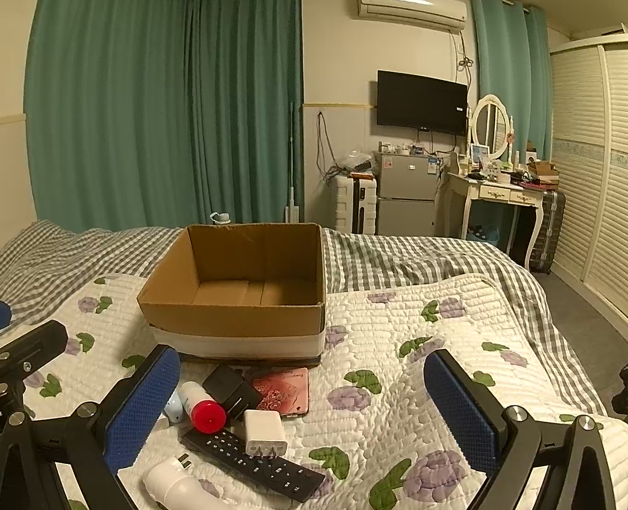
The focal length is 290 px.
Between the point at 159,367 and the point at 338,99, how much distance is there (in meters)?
2.312

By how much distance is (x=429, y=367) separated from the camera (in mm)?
98

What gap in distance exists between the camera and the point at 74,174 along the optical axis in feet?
3.240

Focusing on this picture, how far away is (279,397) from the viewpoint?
30.4 cm

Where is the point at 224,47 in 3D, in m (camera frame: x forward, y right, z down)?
(1.903, -0.720, -1.726)

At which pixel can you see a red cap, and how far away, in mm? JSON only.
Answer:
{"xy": [204, 408], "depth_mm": 255}

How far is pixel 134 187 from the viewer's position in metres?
1.456

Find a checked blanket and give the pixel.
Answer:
[423, 257]

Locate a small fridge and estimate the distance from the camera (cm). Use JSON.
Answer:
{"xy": [406, 195], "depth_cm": 188.2}

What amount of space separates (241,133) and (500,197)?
2.020 meters

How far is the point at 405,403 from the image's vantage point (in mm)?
263

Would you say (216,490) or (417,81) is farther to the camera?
(417,81)

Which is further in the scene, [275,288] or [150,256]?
[150,256]

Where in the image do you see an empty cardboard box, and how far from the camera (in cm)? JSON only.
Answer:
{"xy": [236, 290], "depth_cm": 48.2}

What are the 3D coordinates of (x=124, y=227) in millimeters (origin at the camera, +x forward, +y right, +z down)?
(1381, -1046, -159)

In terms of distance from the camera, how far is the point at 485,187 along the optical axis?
172.2 cm

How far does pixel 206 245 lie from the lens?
0.464 m

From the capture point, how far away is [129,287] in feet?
1.504

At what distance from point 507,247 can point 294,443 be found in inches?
102.51

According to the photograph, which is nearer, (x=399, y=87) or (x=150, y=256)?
(x=150, y=256)

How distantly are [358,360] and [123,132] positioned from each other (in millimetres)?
1671

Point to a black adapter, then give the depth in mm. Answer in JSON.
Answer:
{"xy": [231, 388], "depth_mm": 282}

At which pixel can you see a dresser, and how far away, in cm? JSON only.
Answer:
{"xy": [499, 191], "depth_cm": 172.3}
